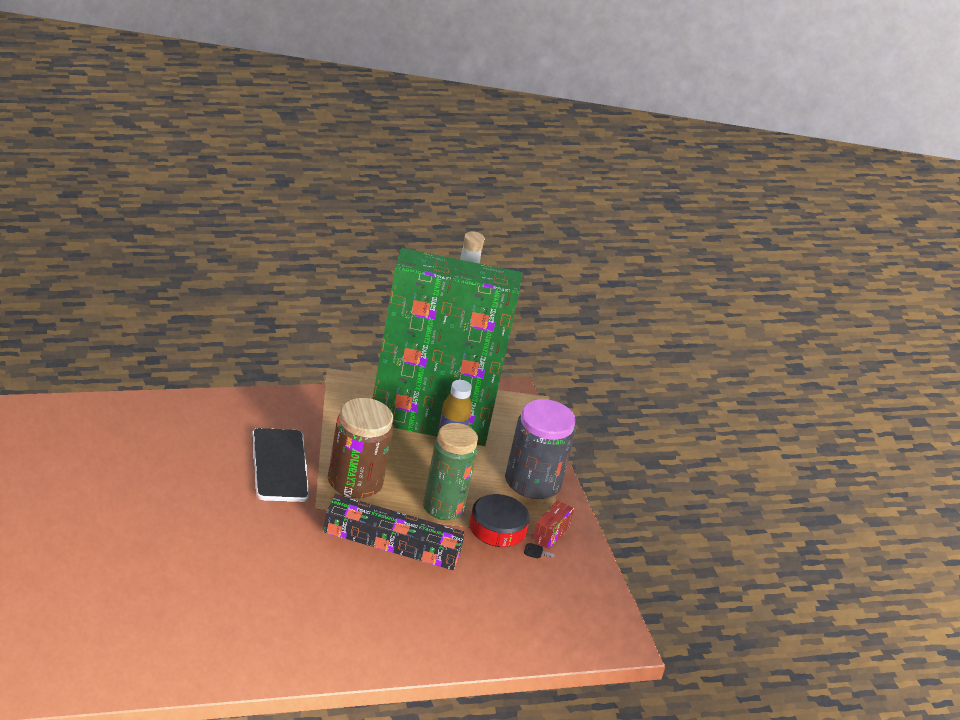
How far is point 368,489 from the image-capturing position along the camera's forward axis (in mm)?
2904

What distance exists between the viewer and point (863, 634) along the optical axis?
3794 millimetres

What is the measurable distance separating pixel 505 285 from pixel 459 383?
0.173 m

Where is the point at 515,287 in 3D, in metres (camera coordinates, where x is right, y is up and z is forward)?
(0.052, 0.106, 2.906)

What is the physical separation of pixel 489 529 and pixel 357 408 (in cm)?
25.9

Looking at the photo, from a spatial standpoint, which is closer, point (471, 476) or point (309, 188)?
point (471, 476)

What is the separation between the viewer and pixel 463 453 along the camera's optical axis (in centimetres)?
283.3

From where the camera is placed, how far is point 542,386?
167.61 inches

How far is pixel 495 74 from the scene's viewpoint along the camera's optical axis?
527.1cm

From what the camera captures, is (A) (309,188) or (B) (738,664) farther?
(A) (309,188)

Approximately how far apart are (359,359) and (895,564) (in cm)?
119.1

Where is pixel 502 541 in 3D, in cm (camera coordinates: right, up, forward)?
(3.3, -26.3, 287.2)

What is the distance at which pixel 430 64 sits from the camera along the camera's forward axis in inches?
206.89

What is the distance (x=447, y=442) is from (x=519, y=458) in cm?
16.3

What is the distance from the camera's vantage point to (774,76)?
207.39 inches

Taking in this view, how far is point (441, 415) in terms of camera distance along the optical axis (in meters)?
2.996

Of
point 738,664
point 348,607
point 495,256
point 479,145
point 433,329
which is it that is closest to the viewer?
point 348,607

